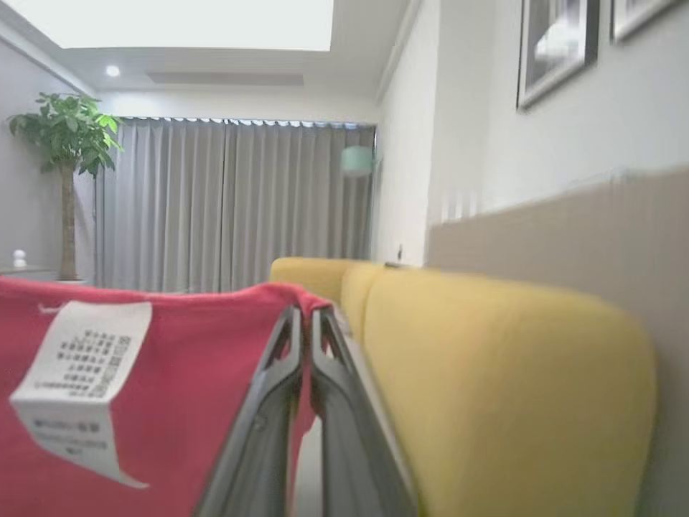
The distance from the camera to the point at (263, 154) is 3.702m.
The depth at the point at (647, 388) is 0.542m.
The distance between the lens and the point at (390, 163) is 2.890m.
The photo places the point at (261, 233) at a depth of 3.695m.
Relative to the camera, the point at (671, 212) sits at a depth of 0.607m.
